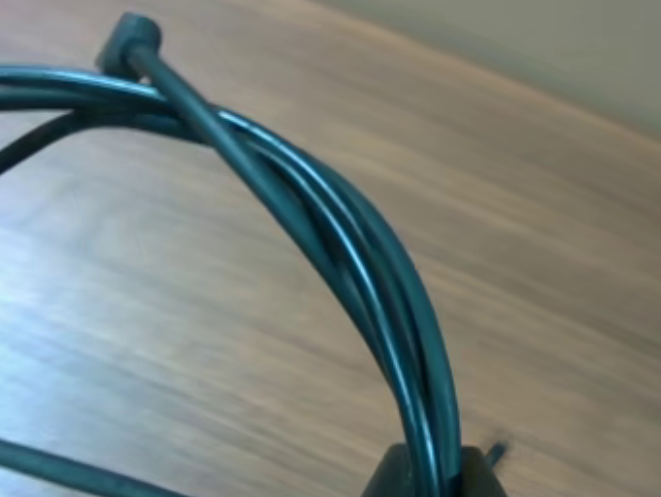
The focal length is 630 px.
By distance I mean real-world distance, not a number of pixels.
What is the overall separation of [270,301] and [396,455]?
0.322 meters

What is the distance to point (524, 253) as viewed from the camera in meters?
0.445

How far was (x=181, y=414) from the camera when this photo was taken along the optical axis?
360 mm

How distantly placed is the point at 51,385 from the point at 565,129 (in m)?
0.430

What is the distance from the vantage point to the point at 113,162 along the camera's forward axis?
462 millimetres

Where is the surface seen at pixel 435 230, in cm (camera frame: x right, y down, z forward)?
(7.7, -1.3, 45.1)

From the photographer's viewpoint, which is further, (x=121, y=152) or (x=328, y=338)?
(x=121, y=152)

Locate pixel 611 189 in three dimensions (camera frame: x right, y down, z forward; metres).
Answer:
(0.234, -0.049, 0.492)

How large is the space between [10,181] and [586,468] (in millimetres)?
405

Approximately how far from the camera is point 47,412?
35.6 cm

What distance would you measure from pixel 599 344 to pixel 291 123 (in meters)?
0.284

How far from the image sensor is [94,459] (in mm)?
344

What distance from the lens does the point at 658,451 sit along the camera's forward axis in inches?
14.21

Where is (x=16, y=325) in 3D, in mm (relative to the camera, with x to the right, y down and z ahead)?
(-172, 43, 384)

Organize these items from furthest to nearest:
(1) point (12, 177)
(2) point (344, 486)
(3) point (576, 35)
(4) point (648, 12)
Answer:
(3) point (576, 35), (4) point (648, 12), (1) point (12, 177), (2) point (344, 486)

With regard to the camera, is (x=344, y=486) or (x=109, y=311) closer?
(x=344, y=486)

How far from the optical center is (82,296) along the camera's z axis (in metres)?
0.399

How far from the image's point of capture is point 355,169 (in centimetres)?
47.9

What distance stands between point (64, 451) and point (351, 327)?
16.5 centimetres

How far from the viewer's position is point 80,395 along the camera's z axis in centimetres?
36.3

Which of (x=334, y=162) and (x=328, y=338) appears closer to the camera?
(x=328, y=338)

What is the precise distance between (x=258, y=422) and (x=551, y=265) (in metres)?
0.231

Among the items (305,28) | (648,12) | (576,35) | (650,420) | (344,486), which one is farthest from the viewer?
(305,28)
